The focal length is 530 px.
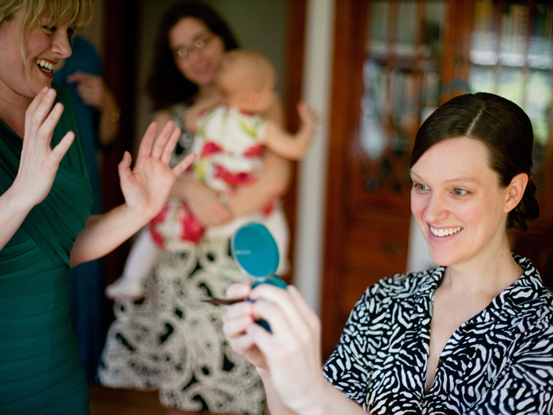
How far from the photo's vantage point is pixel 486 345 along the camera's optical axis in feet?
3.36

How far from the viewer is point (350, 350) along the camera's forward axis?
1.22 meters

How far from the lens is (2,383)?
41.2 inches

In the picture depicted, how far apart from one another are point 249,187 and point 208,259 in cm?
36

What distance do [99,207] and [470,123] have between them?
1.95 m

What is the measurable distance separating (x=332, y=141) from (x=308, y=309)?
2583mm

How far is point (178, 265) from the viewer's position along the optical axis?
7.73ft

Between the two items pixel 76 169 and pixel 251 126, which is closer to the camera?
pixel 76 169

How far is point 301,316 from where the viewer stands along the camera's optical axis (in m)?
0.73

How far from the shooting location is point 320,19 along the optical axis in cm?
319

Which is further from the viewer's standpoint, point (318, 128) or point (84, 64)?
point (318, 128)

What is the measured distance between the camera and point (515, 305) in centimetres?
106

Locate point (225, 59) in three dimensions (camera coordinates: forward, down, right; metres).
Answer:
(2.25, -0.63, -0.22)

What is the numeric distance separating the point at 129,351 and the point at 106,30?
197cm

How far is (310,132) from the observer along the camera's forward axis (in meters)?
2.42

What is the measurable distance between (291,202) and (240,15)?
1418mm

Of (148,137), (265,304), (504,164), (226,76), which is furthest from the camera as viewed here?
(226,76)

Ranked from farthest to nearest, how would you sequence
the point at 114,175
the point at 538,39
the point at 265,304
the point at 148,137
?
the point at 114,175 → the point at 538,39 → the point at 148,137 → the point at 265,304

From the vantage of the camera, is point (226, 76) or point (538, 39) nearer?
point (226, 76)

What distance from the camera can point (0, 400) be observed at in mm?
1044

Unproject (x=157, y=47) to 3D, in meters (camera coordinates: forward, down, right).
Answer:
(2.36, -0.71, -0.53)

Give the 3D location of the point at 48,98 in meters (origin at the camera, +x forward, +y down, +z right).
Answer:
(0.89, -0.18, -0.38)

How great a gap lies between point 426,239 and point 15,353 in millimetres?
882
